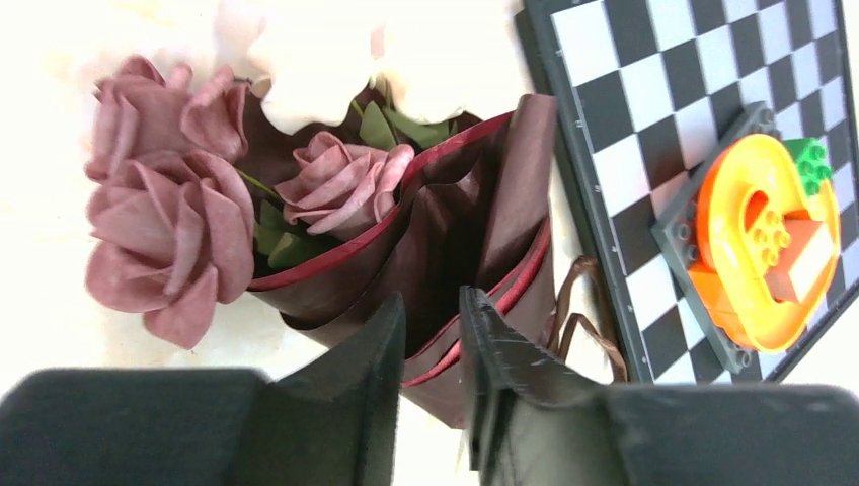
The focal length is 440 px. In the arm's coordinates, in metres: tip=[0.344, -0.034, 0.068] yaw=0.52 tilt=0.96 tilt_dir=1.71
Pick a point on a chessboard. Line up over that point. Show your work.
Chessboard: at (654, 68)
Spot straight below the gripper: (420, 295)
Error right in the image ≈ 0.153 m
Error up in the image ≈ 0.116 m
Image right, in the arm's axes = (cos(yaw), sin(yaw)) = (cos(0.52), sin(0.52)) = (0.868, 0.497)
Image up, in the arm's axes = (-sin(yaw), cos(yaw)) = (-0.497, 0.868)
Move = error right · image right + error up · image up = 0.153 · (0.868, 0.497) + 0.116 · (-0.497, 0.868) = (0.075, 0.177) m
Goal = tip + move = (0.344, -0.034) + (0.075, 0.177) = (0.419, 0.143) m
Distance to move = √(0.075² + 0.177²) = 0.192 m
Already lined up (within 0.02 m)? 0.192 ≥ 0.02, so no
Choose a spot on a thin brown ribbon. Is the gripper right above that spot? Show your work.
Thin brown ribbon: at (582, 267)
Spot straight below the gripper: (420, 295)
Error right in the image ≈ 0.105 m
Error up in the image ≈ 0.006 m
Image right, in the arm's axes = (cos(yaw), sin(yaw)) = (cos(0.52), sin(0.52)) = (0.868, 0.497)
Image up, in the arm's axes = (-sin(yaw), cos(yaw)) = (-0.497, 0.868)
Move = error right · image right + error up · image up = 0.105 · (0.868, 0.497) + 0.006 · (-0.497, 0.868) = (0.088, 0.057) m
Goal = tip + move = (0.344, -0.034) + (0.088, 0.057) = (0.432, 0.023) m
Distance to move = √(0.088² + 0.057²) = 0.105 m
Lined up (within 0.02 m)? 0.105 ≥ 0.02, so no
